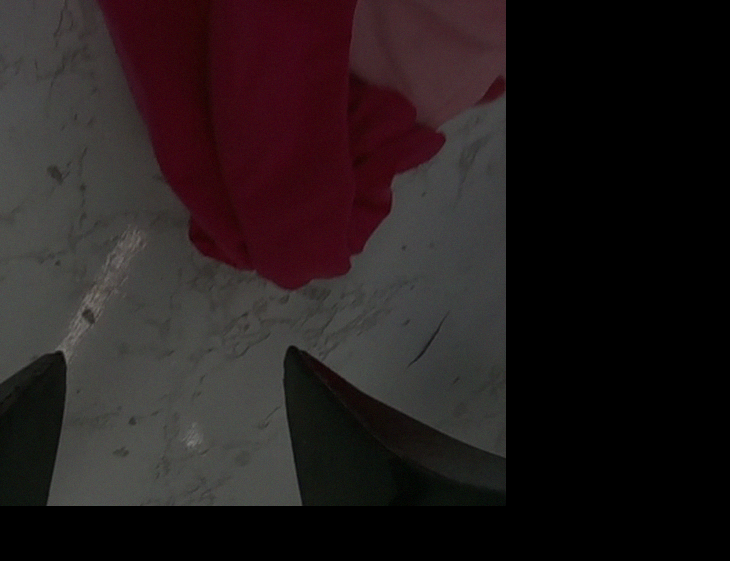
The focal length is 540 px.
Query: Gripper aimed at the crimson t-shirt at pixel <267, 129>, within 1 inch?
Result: No.
